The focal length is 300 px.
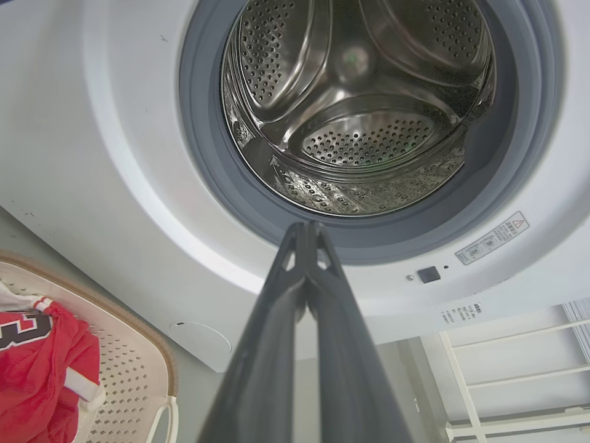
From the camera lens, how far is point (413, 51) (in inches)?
21.34

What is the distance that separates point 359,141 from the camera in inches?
26.80

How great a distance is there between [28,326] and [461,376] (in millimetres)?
2394

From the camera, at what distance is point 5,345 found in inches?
12.40

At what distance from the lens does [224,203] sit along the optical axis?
363mm

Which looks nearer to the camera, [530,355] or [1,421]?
[1,421]

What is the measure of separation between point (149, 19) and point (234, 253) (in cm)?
26.9

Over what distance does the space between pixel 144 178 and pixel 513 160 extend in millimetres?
389

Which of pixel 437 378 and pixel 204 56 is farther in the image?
pixel 437 378

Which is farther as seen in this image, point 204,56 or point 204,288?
point 204,288

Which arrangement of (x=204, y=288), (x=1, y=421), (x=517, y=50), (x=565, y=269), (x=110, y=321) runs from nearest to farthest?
(x=517, y=50) < (x=1, y=421) < (x=565, y=269) < (x=110, y=321) < (x=204, y=288)

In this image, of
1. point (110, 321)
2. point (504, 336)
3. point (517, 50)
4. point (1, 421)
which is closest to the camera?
point (517, 50)

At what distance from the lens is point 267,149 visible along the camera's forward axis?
684 millimetres

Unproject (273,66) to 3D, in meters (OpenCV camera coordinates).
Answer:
(-0.045, -0.320, 0.619)

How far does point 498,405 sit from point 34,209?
281.8 cm

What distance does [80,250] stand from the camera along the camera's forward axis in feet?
1.449

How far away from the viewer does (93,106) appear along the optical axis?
0.298 metres

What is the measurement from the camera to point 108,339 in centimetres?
40.1

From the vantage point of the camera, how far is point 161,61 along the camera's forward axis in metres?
0.279

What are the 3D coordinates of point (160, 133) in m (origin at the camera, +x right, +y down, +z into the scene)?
(-0.142, -0.093, 0.324)

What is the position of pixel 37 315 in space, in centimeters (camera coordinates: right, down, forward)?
(-29.1, 10.6, 35.1)

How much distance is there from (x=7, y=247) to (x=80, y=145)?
0.768 ft

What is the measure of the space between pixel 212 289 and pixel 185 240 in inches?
3.26
